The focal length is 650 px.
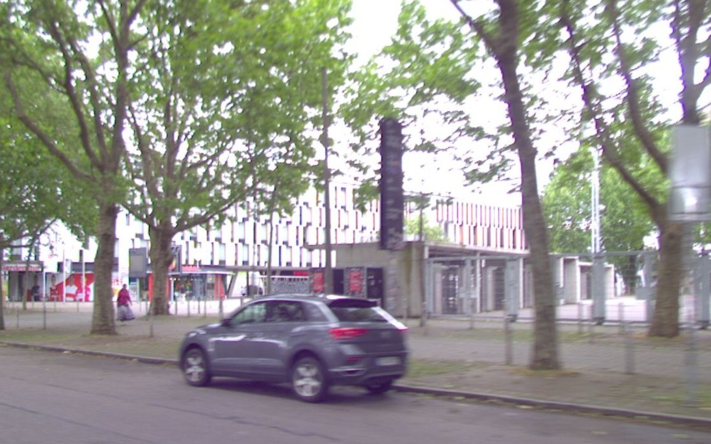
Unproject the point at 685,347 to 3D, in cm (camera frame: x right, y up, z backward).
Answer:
(734, -273, -1457)

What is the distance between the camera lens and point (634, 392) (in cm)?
926

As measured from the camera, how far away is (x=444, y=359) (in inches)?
522

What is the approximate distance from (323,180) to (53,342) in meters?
12.4

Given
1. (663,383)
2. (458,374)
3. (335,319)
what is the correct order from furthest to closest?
(458,374) > (663,383) > (335,319)

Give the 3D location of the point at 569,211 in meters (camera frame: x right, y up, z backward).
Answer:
(22.48, 0.99, -69.50)

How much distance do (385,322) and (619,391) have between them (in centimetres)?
349

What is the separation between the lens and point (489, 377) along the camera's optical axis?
10.6m

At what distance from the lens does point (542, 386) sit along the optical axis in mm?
9749

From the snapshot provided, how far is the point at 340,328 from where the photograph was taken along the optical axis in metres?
8.84

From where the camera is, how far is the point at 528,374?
10557 mm

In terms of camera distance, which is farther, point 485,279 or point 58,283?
point 58,283

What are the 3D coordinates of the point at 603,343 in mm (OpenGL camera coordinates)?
(5968, -2850, -15676)

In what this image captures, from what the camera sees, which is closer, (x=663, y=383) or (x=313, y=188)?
(x=663, y=383)

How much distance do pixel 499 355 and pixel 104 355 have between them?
31.8ft

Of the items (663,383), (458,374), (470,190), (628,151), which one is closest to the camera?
(663,383)

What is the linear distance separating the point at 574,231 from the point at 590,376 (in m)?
62.2

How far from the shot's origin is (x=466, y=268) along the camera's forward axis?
3087 cm

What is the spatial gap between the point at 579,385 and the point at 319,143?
19.9 meters

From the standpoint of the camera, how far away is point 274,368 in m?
9.39

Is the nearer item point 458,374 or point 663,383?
point 663,383

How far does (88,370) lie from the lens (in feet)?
42.6

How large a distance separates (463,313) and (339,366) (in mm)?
22773
